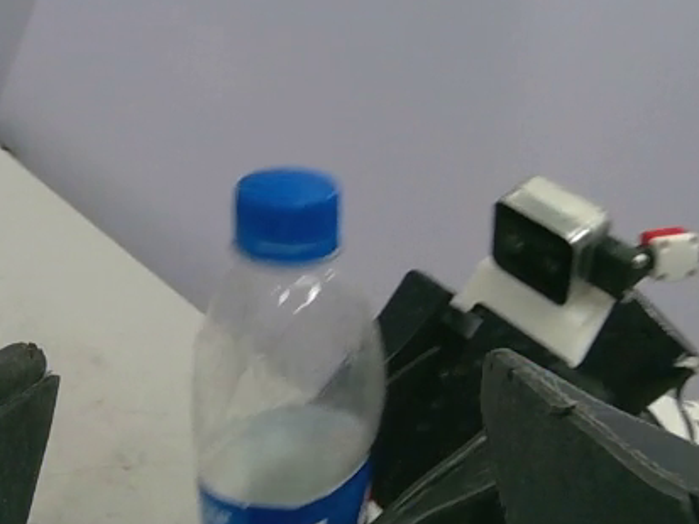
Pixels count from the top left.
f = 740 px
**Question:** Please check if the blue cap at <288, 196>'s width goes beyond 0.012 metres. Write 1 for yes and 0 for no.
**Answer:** 1

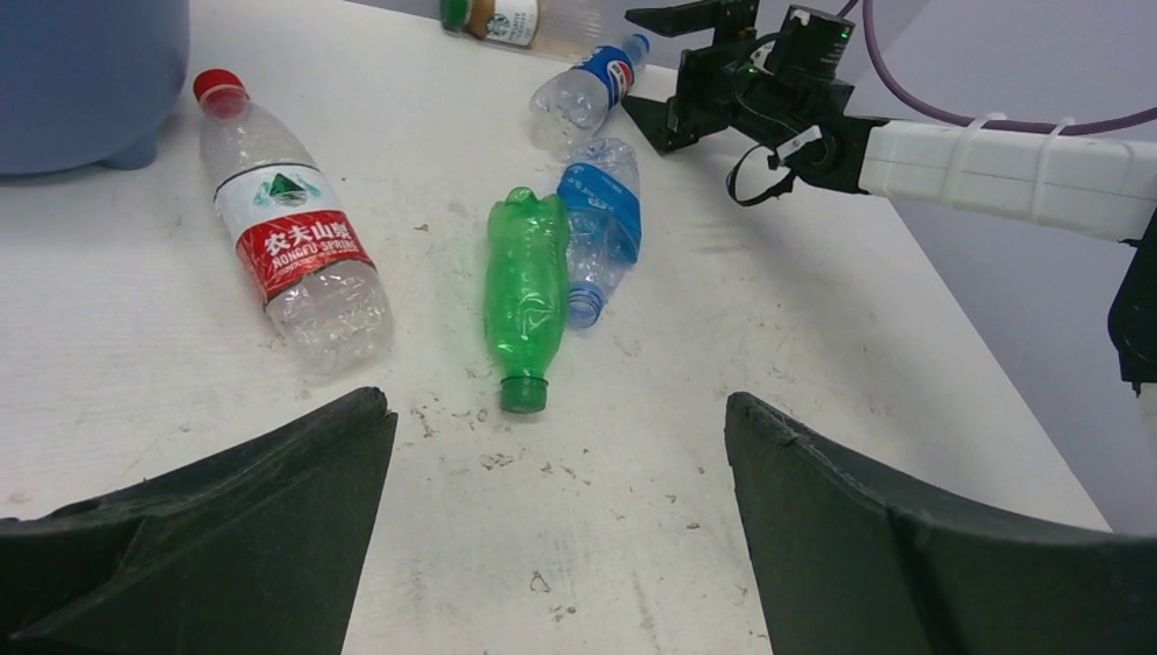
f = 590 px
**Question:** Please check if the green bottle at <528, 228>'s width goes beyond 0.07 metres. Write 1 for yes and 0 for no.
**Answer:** 0

